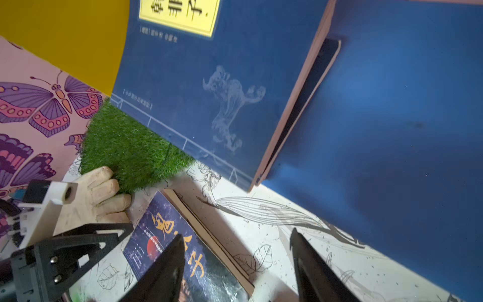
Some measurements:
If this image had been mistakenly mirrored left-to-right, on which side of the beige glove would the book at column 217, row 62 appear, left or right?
Left
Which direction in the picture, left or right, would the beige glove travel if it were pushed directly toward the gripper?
Right
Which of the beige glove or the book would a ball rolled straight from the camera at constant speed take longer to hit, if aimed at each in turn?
The beige glove
